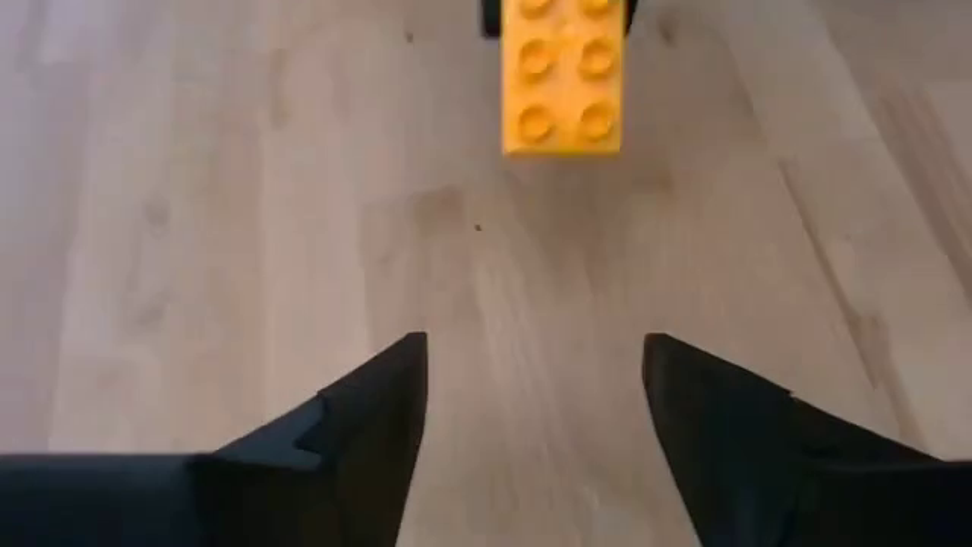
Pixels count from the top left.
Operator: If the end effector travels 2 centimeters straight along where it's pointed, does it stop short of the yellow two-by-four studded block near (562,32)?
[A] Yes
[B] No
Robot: [A]
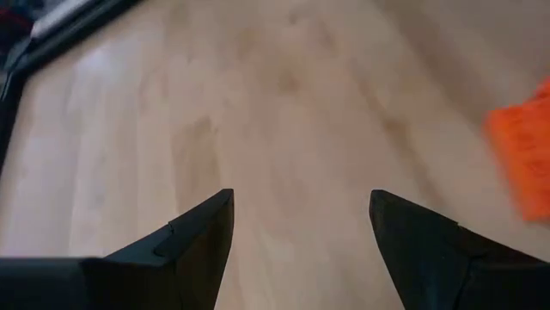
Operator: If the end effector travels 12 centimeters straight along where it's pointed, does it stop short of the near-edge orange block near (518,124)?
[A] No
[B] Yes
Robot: [A]
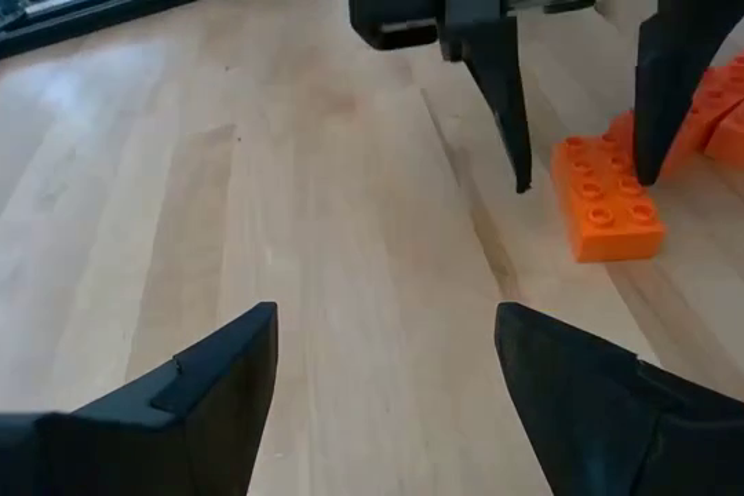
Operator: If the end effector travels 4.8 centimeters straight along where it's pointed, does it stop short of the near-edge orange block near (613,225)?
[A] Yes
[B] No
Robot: [A]
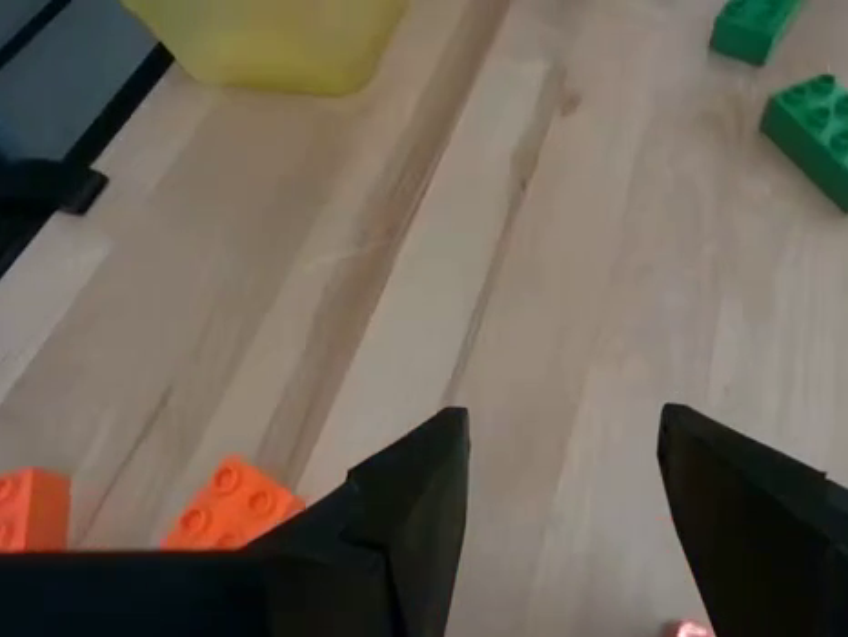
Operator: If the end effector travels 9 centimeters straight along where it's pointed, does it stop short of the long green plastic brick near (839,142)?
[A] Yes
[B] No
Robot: [A]
